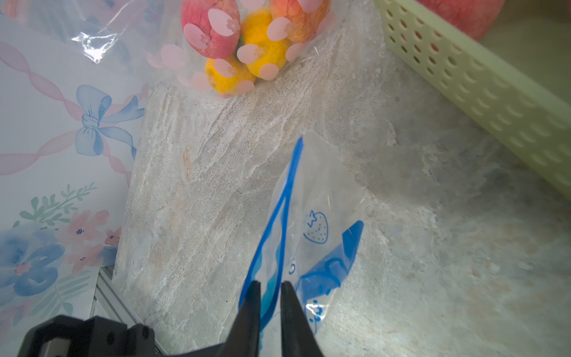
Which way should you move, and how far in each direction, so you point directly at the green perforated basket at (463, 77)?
12.5 cm to the right, 8.5 cm up
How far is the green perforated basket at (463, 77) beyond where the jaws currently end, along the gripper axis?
8.5 cm
